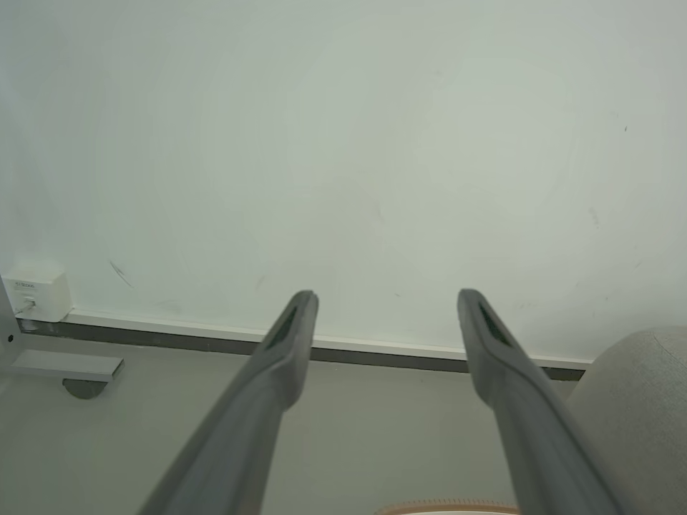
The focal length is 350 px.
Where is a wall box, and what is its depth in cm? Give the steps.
Position in the image: (36, 294)
Edges: (31, 264), (44, 321)
Size in pixels = sqrt((44 - 31)^2 + (321 - 264)^2) = 58 px
Actual size: about 10.9 cm
Depth = focal length * actual size / size in pixels = 350 * 10.9 / 58 = 65.8 cm
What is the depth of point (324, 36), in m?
0.510
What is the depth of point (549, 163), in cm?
63.0
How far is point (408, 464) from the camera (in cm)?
62.7
